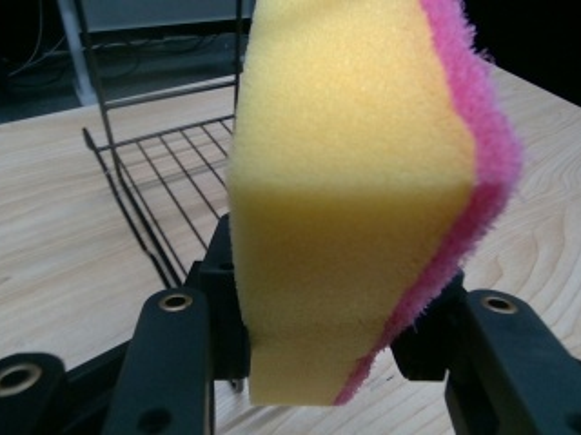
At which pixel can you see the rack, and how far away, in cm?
(x=164, y=173), 32.2cm
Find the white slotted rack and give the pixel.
I don't see any white slotted rack in this image.
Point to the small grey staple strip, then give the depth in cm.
This image doesn't seem to have a small grey staple strip in it.
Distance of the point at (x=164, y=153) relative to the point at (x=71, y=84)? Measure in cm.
The segment joining the point at (x=71, y=84) and the point at (x=164, y=153) has a length of 157.3cm.
